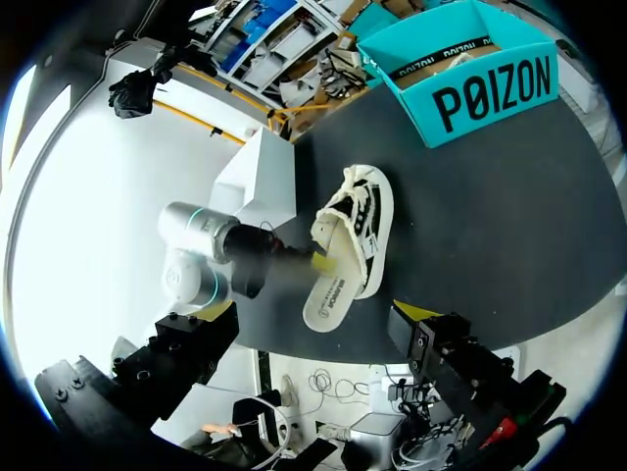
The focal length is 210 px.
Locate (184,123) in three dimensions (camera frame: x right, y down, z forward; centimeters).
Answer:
(-130.0, -109.9, 154.6)

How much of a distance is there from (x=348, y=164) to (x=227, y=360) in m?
1.679

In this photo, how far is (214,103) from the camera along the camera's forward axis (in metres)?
1.661

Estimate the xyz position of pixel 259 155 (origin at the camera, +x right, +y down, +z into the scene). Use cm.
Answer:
(-15.6, -21.7, 53.6)

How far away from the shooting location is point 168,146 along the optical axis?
1394 mm

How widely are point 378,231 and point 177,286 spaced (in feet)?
1.273

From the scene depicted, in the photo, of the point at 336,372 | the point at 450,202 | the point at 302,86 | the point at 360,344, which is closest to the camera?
the point at 450,202

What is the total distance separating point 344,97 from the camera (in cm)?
161.4

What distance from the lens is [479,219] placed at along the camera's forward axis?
253 millimetres

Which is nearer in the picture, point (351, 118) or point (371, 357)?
point (371, 357)

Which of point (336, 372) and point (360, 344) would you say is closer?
point (360, 344)

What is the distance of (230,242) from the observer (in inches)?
13.06

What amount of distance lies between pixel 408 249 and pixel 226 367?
1.691 meters

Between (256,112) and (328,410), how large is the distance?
2909 millimetres

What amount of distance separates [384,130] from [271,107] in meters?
2.254

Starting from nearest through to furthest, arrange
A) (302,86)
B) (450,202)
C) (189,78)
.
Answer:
(450,202), (189,78), (302,86)

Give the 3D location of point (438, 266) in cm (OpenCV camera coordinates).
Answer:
(19.9, 5.3, 28.9)

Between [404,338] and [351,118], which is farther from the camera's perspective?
[351,118]

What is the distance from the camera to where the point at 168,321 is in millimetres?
70

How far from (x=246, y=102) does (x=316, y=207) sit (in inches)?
84.13

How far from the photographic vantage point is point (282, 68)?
162.1 cm

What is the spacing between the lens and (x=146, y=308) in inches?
40.03

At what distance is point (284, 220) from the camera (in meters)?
0.587
